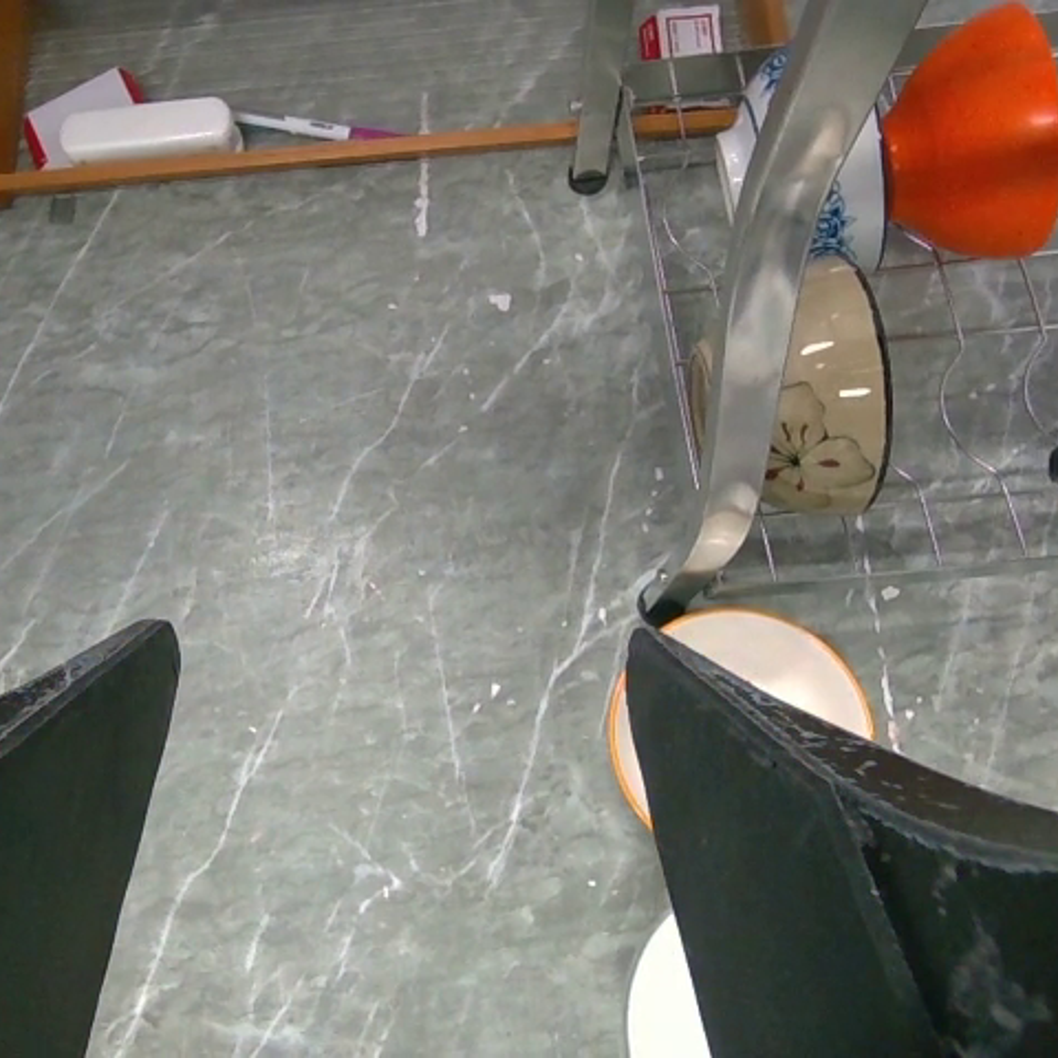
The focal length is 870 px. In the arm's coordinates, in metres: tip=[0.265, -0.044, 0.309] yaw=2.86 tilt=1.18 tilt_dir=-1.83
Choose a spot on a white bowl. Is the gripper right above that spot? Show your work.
White bowl: at (851, 230)
Spot straight below the gripper: (454, 752)
Gap right in the picture: about 0.179 m
Gap up in the picture: about 0.214 m
Picture right, in the arm's axes = (cos(yaw), sin(yaw)) = (cos(2.86), sin(2.86)) = (-0.961, 0.278)
Picture up, in the arm's axes = (-sin(yaw), cos(yaw)) = (-0.278, -0.961)
Move = gap right * picture right + gap up * picture up = 0.179 * (-0.961, 0.278) + 0.214 * (-0.278, -0.961) = (-0.232, -0.156) m
New position = tip + move = (0.265, -0.044) + (-0.232, -0.156) = (0.033, -0.200) m
Length of the move = sqrt((-0.232)^2 + (-0.156)^2) = 0.280 m
Lined up (within 0.02 m)? 0.280 >= 0.02, so no
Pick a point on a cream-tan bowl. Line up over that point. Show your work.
Cream-tan bowl: at (832, 439)
Spot straight below the gripper: (454, 752)
Gap right in the picture: about 0.151 m
Gap up in the picture: about 0.109 m
Picture right, in the arm's axes = (cos(yaw), sin(yaw)) = (cos(2.86), sin(2.86)) = (-0.961, 0.278)
Picture up, in the arm's axes = (-sin(yaw), cos(yaw)) = (-0.278, -0.961)
Move = gap right * picture right + gap up * picture up = 0.151 * (-0.961, 0.278) + 0.109 * (-0.278, -0.961) = (-0.175, -0.063) m
New position = tip + move = (0.265, -0.044) + (-0.175, -0.063) = (0.090, -0.107) m
Length of the move = sqrt((-0.175)^2 + (-0.063)^2) = 0.186 m
Already lined up (within 0.02 m)? 0.186 >= 0.02, so no
